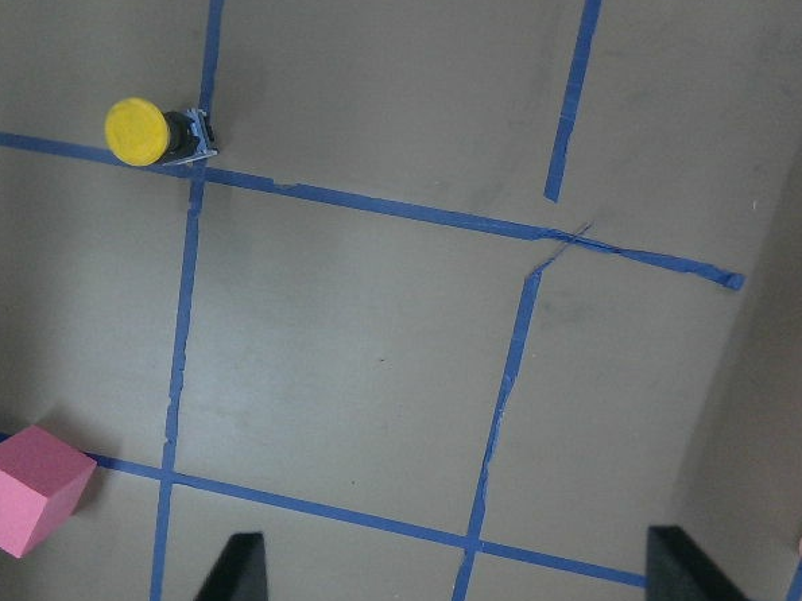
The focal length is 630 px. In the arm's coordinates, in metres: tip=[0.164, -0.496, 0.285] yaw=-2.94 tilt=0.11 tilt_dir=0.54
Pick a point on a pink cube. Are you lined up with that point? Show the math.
Pink cube: pixel (30, 479)
Spot straight below the gripper: (469, 341)
Error right in the picture ≈ -0.312 m
Error up in the picture ≈ -0.090 m
Picture right, in the arm's axes = (cos(yaw), sin(yaw)) = (cos(-2.94), sin(-2.94)) = (-0.980, -0.200)
Picture up, in the arm's axes = (-sin(yaw), cos(yaw)) = (0.200, -0.980)
Move = error right * picture right + error up * picture up = -0.312 * (-0.980, -0.200) + (-0.090) * (0.200, -0.980) = (0.288, 0.151) m
Target = tip + move = (0.164, -0.496) + (0.288, 0.151) = (0.452, -0.345) m
Length of the move = sqrt(0.288^2 + 0.151^2) = 0.325 m
Lined up (within 0.02 m)? 0.325 >= 0.02, so no
